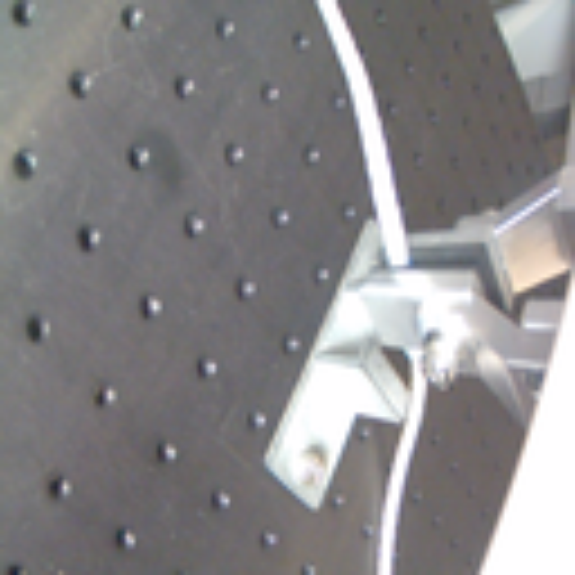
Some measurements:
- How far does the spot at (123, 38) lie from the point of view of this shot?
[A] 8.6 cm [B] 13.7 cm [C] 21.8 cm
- [B] 13.7 cm
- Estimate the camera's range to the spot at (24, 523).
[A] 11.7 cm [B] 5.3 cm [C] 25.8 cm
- [A] 11.7 cm
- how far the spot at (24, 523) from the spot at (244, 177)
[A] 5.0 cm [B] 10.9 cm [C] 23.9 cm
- [B] 10.9 cm
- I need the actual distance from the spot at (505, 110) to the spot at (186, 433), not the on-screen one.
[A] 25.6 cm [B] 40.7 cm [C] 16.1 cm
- [A] 25.6 cm
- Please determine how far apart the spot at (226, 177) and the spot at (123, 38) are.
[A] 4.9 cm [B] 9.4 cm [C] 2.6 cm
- [A] 4.9 cm
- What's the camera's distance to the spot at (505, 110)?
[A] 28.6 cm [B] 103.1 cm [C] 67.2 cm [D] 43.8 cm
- [A] 28.6 cm
